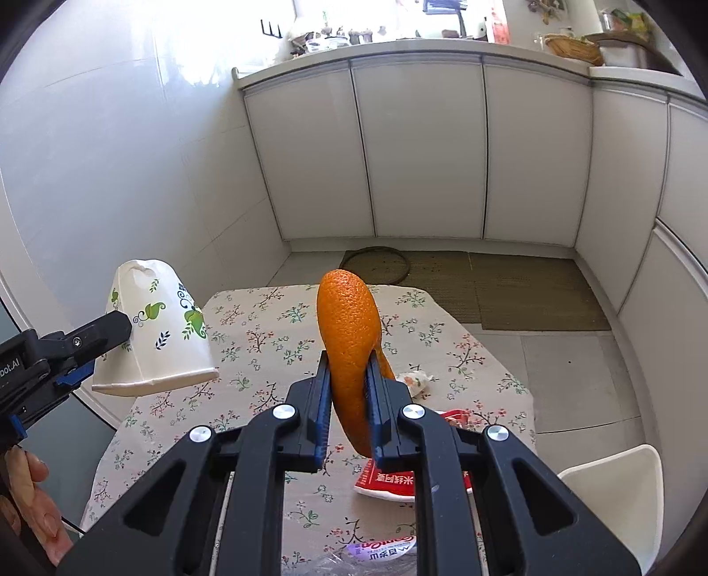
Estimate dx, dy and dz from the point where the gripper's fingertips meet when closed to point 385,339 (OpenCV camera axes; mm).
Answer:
(53, 30, 261)

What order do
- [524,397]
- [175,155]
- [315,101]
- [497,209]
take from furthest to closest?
[497,209], [315,101], [175,155], [524,397]

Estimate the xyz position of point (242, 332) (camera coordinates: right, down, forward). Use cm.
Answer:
(-18.1, 6.6, 44.0)

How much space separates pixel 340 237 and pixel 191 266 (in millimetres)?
580

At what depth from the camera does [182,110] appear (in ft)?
1.687

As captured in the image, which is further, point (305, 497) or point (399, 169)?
point (399, 169)

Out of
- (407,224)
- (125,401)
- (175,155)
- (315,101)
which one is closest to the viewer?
(125,401)

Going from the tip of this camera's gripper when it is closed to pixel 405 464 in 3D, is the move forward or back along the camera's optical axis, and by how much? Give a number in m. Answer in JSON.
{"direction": "back", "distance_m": 0.064}

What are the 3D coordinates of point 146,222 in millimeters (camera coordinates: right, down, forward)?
(-472, -165, 494)

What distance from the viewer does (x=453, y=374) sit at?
332 millimetres

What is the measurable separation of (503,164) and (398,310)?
652 mm

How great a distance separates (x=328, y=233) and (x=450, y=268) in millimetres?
475

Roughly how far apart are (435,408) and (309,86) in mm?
905

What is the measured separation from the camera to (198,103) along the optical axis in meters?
0.558

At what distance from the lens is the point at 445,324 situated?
15.75 inches

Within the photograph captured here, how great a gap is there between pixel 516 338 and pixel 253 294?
67.0cm

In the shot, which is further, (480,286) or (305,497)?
(480,286)

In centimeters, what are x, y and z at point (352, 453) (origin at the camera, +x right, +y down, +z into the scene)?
(0.5, 18.0, 27.1)

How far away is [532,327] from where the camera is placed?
25.64 inches

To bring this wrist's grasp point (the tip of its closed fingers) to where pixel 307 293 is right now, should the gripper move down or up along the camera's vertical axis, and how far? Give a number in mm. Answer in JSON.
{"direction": "up", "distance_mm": 36}

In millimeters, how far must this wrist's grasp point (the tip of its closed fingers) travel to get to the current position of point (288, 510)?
228

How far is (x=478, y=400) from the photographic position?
29.2 cm

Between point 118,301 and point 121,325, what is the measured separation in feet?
0.066

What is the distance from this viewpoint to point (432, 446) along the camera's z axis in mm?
62

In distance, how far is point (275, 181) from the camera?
936 mm

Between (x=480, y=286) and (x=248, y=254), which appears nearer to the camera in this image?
(x=480, y=286)

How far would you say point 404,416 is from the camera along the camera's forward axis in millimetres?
75
